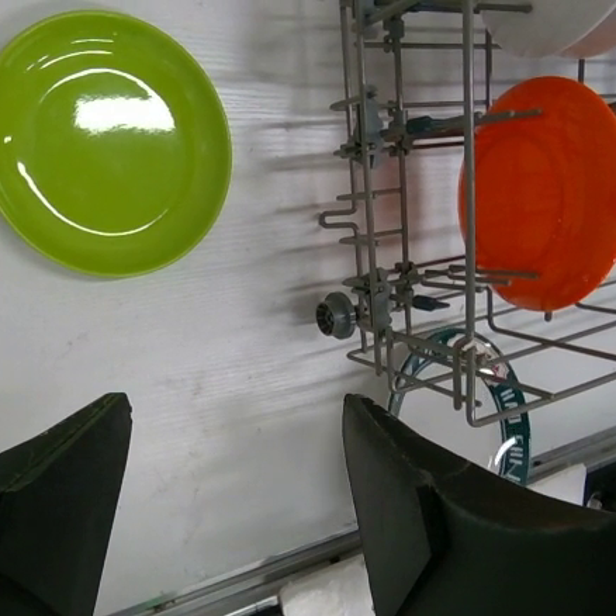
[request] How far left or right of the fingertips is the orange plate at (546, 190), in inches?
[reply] Roughly 7.2 in to the right.
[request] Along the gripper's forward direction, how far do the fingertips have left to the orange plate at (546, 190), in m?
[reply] About 0.199 m, forward only.
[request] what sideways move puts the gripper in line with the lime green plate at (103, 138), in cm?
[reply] For the lime green plate at (103, 138): 8.5 cm to the left.
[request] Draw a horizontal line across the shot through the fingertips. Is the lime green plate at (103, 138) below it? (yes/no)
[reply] No.
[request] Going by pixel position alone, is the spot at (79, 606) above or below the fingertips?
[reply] In the frame, the spot at (79, 606) is below the fingertips.
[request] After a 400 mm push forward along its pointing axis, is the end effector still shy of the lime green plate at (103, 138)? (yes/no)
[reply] No
